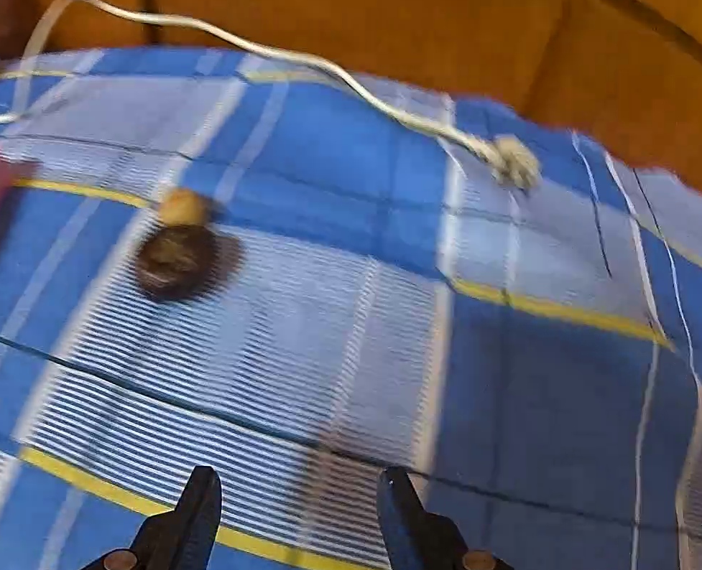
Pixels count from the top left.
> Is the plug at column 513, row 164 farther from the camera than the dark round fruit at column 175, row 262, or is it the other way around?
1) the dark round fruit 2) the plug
2
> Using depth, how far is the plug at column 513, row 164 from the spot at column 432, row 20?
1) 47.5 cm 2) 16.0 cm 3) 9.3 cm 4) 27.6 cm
2
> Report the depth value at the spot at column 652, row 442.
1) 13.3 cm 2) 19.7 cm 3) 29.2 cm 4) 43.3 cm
2
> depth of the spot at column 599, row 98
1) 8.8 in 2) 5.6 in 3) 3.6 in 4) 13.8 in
4
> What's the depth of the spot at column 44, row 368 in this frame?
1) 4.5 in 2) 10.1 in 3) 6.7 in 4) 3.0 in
3
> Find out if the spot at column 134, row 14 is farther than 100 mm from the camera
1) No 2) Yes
2
